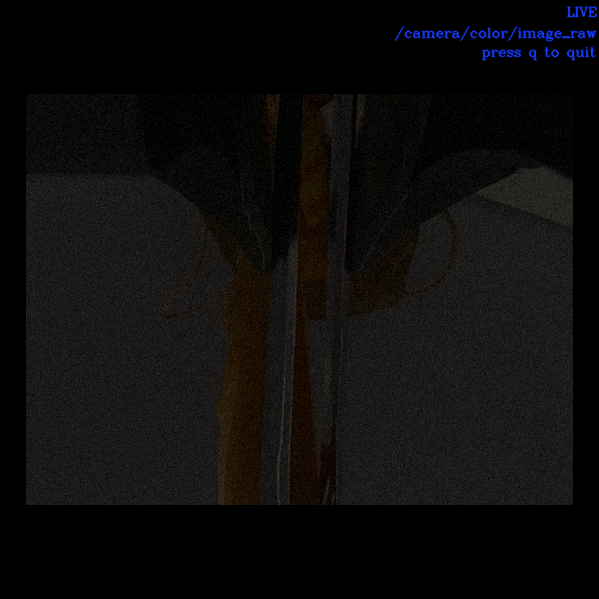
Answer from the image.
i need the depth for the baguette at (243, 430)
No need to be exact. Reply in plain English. That's 149mm.
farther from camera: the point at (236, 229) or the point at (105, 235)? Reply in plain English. The point at (105, 235), I'd say.
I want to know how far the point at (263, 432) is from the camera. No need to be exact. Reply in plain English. 144mm or so.
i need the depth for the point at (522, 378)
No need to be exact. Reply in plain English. Close to 604mm.
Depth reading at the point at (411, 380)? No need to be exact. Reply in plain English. The depth is 555mm.
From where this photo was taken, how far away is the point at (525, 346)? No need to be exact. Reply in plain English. About 636mm from the camera.
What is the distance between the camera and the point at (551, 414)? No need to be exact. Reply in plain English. 587mm from the camera.
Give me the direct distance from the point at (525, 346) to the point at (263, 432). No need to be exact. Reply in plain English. Roughly 580mm in a straight line.
